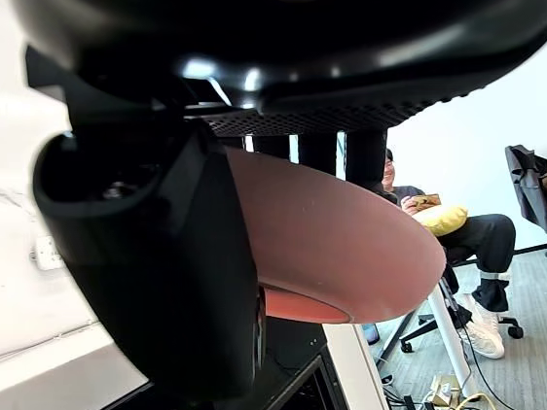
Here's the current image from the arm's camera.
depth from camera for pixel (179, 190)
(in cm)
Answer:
approx. 5.2 cm
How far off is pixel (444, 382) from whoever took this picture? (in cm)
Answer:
approx. 114.3 cm
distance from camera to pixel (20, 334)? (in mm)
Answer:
approx. 613 mm
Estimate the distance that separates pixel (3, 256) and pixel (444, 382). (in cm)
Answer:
approx. 150.5 cm
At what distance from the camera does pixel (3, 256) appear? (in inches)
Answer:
approx. 25.1 in
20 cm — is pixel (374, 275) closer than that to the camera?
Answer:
yes
